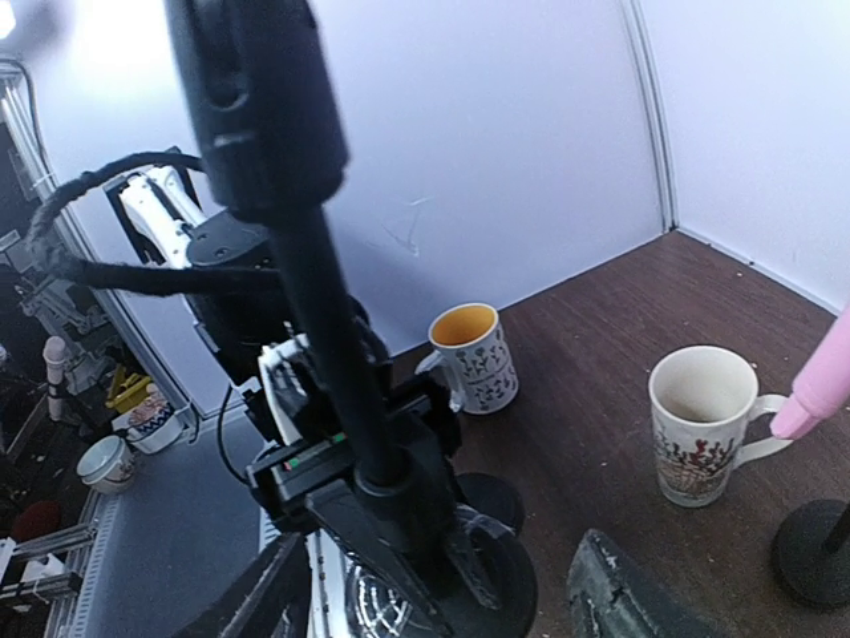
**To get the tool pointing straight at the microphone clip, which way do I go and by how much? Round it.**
1 inch to the left, 4 inches up.

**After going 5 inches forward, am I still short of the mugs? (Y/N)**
Y.

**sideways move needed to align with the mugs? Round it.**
8 inches to the right.

